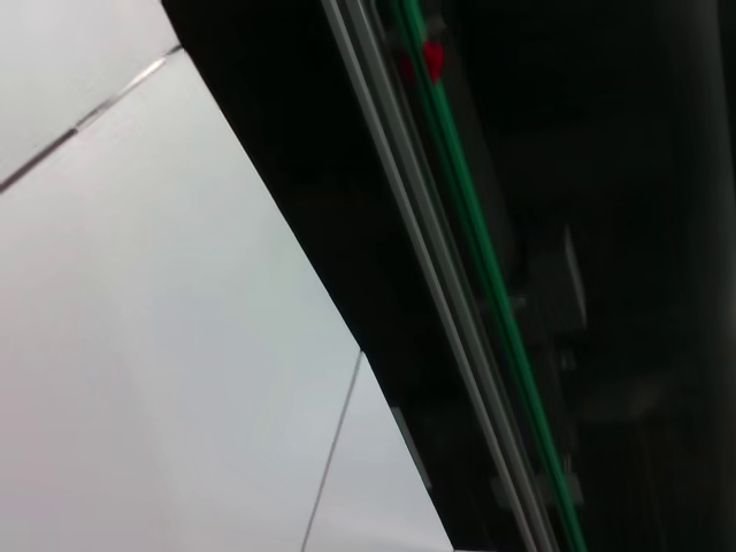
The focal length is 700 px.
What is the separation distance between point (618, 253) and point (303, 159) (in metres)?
1.143

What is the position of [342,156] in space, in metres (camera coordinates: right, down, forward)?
(-0.059, -0.396, 2.264)

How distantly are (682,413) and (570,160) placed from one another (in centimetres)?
122.1

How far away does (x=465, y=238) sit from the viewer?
2.185 m

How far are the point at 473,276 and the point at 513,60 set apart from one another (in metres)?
0.679

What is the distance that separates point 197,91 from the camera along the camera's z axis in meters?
0.658

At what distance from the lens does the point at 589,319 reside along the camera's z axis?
2662 mm

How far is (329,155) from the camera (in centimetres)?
227.2

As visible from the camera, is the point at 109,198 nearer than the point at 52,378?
No

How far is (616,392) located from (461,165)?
1343mm

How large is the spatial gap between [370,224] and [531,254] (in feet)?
1.820

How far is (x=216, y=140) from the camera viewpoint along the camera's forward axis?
2.183 ft

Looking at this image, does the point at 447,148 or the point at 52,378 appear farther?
the point at 447,148

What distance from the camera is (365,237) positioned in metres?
2.446

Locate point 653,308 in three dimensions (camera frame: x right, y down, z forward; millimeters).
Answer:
(1067, 107, 2570)

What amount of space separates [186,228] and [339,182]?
5.795ft

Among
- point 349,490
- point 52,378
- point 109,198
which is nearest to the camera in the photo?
point 52,378

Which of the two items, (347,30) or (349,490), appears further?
(347,30)

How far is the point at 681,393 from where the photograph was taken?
277.4 centimetres

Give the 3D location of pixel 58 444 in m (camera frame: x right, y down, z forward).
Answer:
(-0.176, 0.096, 0.412)

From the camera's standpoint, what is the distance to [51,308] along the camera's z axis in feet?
1.426

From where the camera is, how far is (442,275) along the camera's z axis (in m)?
2.172

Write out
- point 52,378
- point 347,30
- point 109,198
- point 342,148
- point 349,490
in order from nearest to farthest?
point 52,378 → point 109,198 → point 349,490 → point 347,30 → point 342,148
